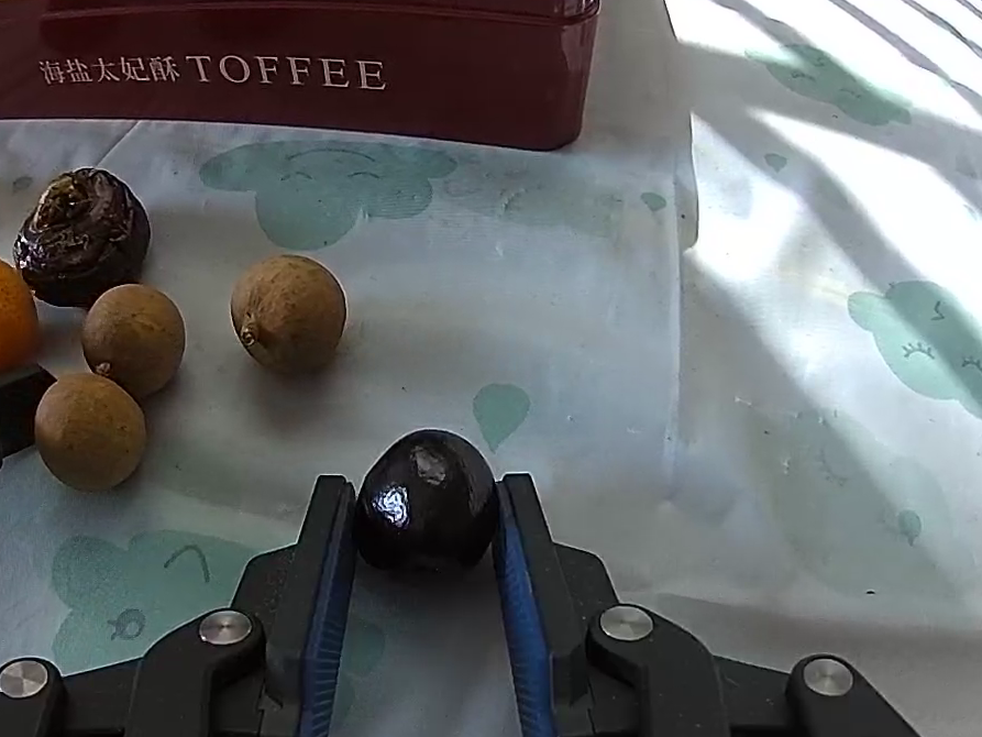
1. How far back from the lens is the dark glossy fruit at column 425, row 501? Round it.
11 cm
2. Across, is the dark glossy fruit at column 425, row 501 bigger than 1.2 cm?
yes
